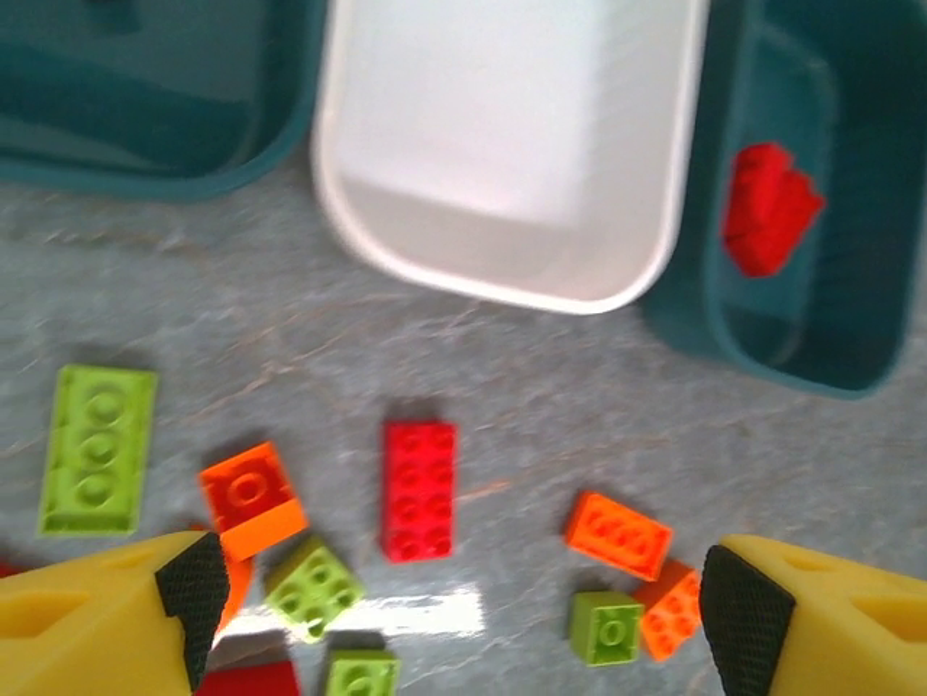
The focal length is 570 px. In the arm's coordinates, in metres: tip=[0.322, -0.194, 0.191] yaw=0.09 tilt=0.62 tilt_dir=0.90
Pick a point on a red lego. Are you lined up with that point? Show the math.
Red lego: at (420, 448)
Spot straight below the gripper: (292, 421)
Gap right in the picture ≈ 0.055 m
Gap up in the picture ≈ -0.014 m
Picture right, in the arm's axes = (cos(yaw), sin(yaw)) = (cos(0.09), sin(0.09)) = (0.996, 0.090)
Picture up, in the arm's axes = (-sin(yaw), cos(yaw)) = (-0.090, 0.996)
Move = gap right · picture right + gap up · picture up = 0.055 · (0.996, 0.090) + (-0.014) · (-0.090, 0.996) = (0.056, -0.009) m
Goal = tip + move = (0.322, -0.194) + (0.056, -0.009) = (0.378, -0.203) m
Length of the move = √(0.056² + (-0.009)²) = 0.057 m
Lined up (within 0.02 m)? 0.057 ≥ 0.02, so no
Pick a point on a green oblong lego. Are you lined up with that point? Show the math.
Green oblong lego: at (105, 405)
Spot straight below the gripper: (292, 421)
Gap right in the picture ≈ -0.072 m
Gap up in the picture ≈ 0.013 m
Picture right, in the arm's axes = (cos(yaw), sin(yaw)) = (cos(0.09), sin(0.09)) = (0.996, 0.090)
Picture up, in the arm's axes = (-sin(yaw), cos(yaw)) = (-0.090, 0.996)
Move = gap right · picture right + gap up · picture up = -0.072 · (0.996, 0.090) + 0.013 · (-0.090, 0.996) = (-0.073, 0.006) m
Goal = tip + move = (0.322, -0.194) + (-0.073, 0.006) = (0.249, -0.188) m
Length of the move = √((-0.073)² + 0.006²) = 0.073 m
Lined up (within 0.02 m)? 0.073 ≥ 0.02, so no
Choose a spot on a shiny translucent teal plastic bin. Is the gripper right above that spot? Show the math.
Shiny translucent teal plastic bin: at (821, 79)
Spot straight below the gripper: (292, 421)
Gap right in the picture ≈ 0.351 m
Gap up in the picture ≈ 0.208 m
Picture right, in the arm's axes = (cos(yaw), sin(yaw)) = (cos(0.09), sin(0.09)) = (0.996, 0.090)
Picture up, in the arm's axes = (-sin(yaw), cos(yaw)) = (-0.090, 0.996)
Move = gap right · picture right + gap up · picture up = 0.351 · (0.996, 0.090) + 0.208 · (-0.090, 0.996) = (0.331, 0.239) m
Goal = tip + move = (0.322, -0.194) + (0.331, 0.239) = (0.653, 0.045) m
Length of the move = √(0.331² + 0.239²) = 0.408 m
Lined up (within 0.02 m)? 0.408 ≥ 0.02, so no
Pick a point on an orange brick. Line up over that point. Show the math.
Orange brick: at (606, 529)
Spot straight below the gripper: (292, 421)
Gap right in the picture ≈ 0.165 m
Gap up in the picture ≈ -0.071 m
Picture right, in the arm's axes = (cos(yaw), sin(yaw)) = (cos(0.09), sin(0.09)) = (0.996, 0.090)
Picture up, in the arm's axes = (-sin(yaw), cos(yaw)) = (-0.090, 0.996)
Move = gap right · picture right + gap up · picture up = 0.165 · (0.996, 0.090) + (-0.071) · (-0.090, 0.996) = (0.171, -0.056) m
Goal = tip + move = (0.322, -0.194) + (0.171, -0.056) = (0.493, -0.250) m
Length of the move = √(0.171² + (-0.056)²) = 0.180 m
Lined up before the move (within 0.02 m)? 0.180 ≥ 0.02, so no
